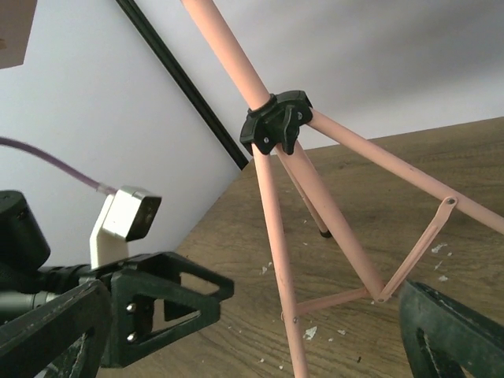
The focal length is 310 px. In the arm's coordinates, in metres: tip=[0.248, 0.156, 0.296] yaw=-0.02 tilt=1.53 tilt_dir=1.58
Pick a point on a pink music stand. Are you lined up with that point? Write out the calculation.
Pink music stand: pixel (266, 105)
Where the gripper would land if lowered vertically: below the image
Error right in the image ≈ 0.018 m
Error up in the image ≈ 0.168 m
Image right, in the arm's axes = (cos(yaw), sin(yaw)) = (cos(-0.02), sin(-0.02)) = (1.000, -0.020)
Image up, in the arm's axes = (-sin(yaw), cos(yaw)) = (0.020, 1.000)
Move = error right × image right + error up × image up = 0.018 × (1.000, -0.020) + 0.168 × (0.020, 1.000) = (0.021, 0.168) m
Target = tip + move = (0.248, 0.156) + (0.021, 0.168) = (0.269, 0.324) m
Distance to move = √(0.021² + 0.168²) = 0.169 m
Lined up (within 0.02 m)? 0.169 ≥ 0.02, so no
